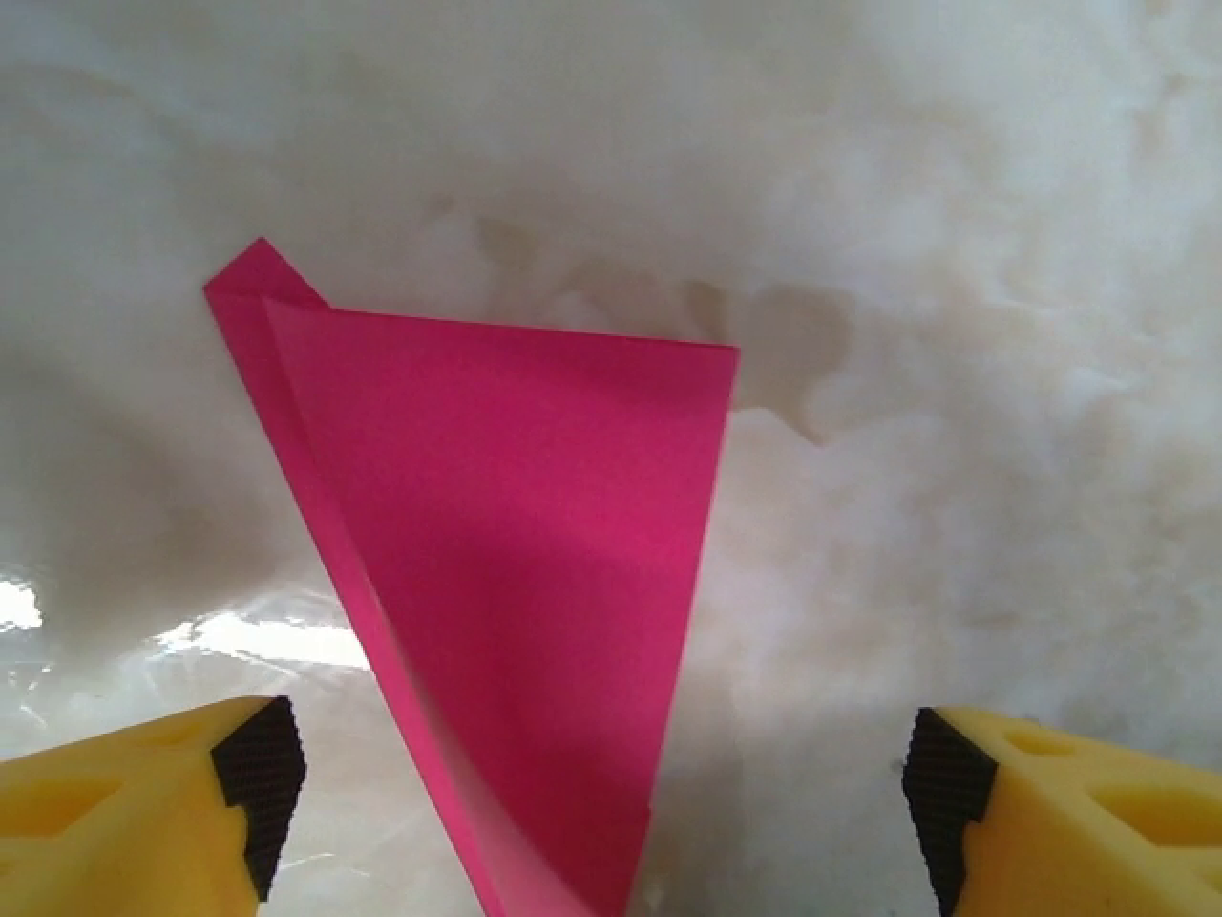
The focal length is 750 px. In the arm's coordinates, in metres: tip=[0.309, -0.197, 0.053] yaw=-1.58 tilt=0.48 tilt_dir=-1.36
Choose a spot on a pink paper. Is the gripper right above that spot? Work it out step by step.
Pink paper: pixel (503, 486)
Where the gripper would land: (498, 594)
Error right in the image: about 0.002 m
Error up in the image: about 0.019 m
Image right, in the arm's axes = (cos(yaw), sin(yaw)) = (cos(-1.58), sin(-1.58)) = (-0.009, -1.000)
Image up, in the arm's axes = (-sin(yaw), cos(yaw)) = (1.000, -0.009)
Move = error right * image right + error up * image up = 0.002 * (-0.009, -1.000) + 0.019 * (1.000, -0.009) = (0.019, -0.002) m
New position = tip + move = (0.309, -0.197) + (0.019, -0.002) = (0.328, -0.199) m
Length of the move = sqrt(0.019^2 + (-0.002)^2) = 0.019 m
Lined up (within 0.02 m)? 0.019 < 0.02, so yes
